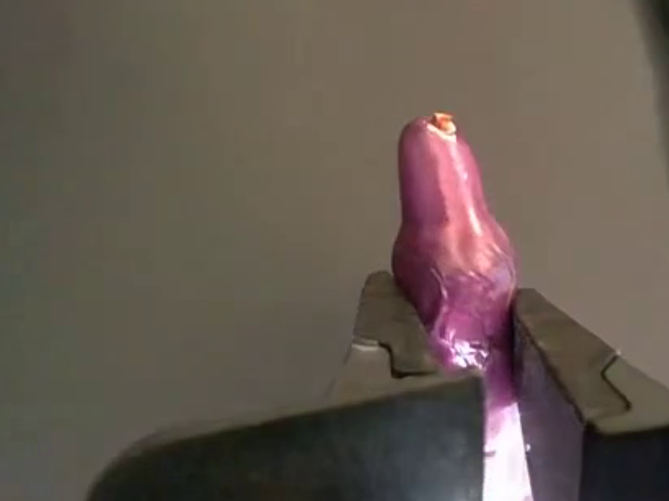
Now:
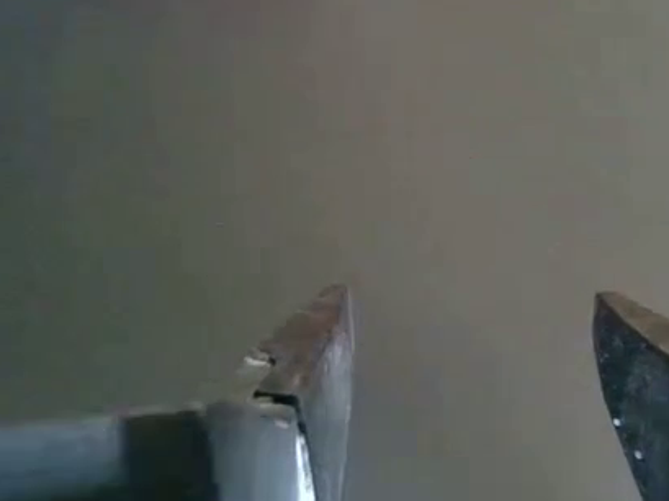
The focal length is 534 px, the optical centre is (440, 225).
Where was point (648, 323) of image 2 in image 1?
on the gripper
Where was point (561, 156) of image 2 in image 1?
[240, 290]
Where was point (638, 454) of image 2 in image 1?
on the gripper
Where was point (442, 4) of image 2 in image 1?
[99, 32]
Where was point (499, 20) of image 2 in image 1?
[187, 69]
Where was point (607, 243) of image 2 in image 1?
hidden
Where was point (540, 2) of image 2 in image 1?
[258, 50]
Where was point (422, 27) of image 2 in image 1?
[56, 64]
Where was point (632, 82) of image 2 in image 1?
[371, 184]
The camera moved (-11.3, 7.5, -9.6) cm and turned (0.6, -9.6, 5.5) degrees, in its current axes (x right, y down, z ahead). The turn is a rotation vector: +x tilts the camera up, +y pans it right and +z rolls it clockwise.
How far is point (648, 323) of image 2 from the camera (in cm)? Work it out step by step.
Match in image 1: it moves with the camera, so can't triangulate
Depth by eye ≈ 8.6 cm
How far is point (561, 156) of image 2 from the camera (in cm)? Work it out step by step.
Match in image 1: (240, 290)
Lens distortion: small
With the camera's turn undone = (240, 290) rotated by (-0.6, 9.6, -5.5) degrees = (343, 306)
Shift in x = 343 - 561 = -218 px
Pixels from centre = 343 - 440 = -97 px
Depth = (focal length × move right - pixels from centre × move ahead) / shift = (534 × (-11.3) - (-97) × (-9.6)) / (-218) = (-6034.2 - 931.2) / (-218) = -6965.4 / (-218) = 32.0 cm
